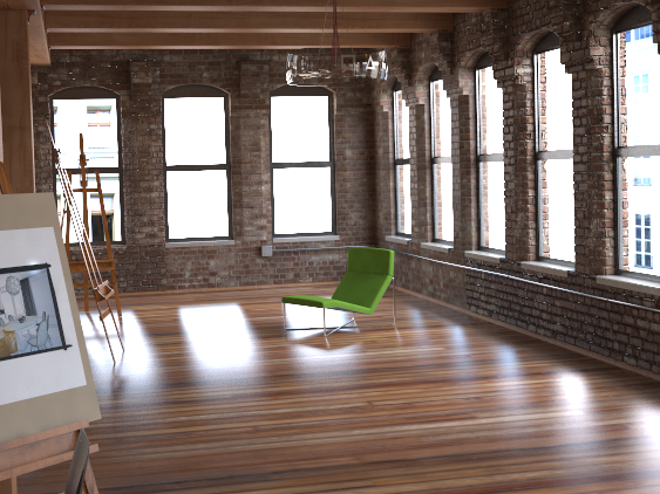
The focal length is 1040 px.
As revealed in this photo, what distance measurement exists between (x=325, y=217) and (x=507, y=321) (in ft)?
16.0

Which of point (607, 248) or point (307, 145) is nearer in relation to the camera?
point (607, 248)

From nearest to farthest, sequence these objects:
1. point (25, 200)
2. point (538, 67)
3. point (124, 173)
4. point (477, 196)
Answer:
point (25, 200)
point (538, 67)
point (477, 196)
point (124, 173)

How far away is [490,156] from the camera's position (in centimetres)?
1101

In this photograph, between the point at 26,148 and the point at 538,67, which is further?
the point at 538,67

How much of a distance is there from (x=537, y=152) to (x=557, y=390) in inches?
123

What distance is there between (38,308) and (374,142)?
10.8 meters

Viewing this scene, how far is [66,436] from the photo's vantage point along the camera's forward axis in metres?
4.07

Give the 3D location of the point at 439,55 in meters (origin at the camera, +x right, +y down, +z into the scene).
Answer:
(1.21, -2.12, 11.45)

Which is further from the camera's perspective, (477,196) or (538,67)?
(477,196)

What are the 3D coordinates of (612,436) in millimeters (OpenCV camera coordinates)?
(1670, 1118, 6210)

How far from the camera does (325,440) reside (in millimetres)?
6264

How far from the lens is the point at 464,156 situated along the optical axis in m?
11.4

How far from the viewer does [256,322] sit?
11200 millimetres

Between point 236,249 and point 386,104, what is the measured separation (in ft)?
9.42

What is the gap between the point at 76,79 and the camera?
536 inches

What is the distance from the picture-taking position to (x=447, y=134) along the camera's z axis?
40.4 ft

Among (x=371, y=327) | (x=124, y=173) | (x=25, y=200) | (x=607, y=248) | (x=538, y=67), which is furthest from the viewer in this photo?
(x=124, y=173)

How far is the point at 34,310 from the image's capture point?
4.08m

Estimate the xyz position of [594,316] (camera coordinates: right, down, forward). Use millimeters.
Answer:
(2193, 575, 8661)

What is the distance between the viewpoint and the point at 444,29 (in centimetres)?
1134

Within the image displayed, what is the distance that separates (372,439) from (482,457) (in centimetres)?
73

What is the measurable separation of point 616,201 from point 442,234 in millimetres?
4169
